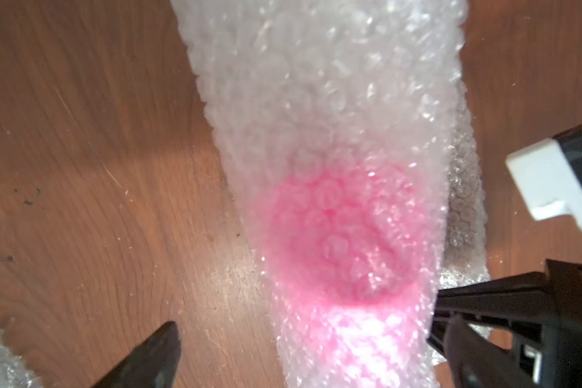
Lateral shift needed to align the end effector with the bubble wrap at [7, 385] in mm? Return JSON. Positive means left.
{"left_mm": 192}
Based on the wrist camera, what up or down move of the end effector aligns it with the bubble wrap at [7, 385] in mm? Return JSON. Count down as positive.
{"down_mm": 97}
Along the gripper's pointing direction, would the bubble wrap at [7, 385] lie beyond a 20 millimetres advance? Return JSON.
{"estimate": true}
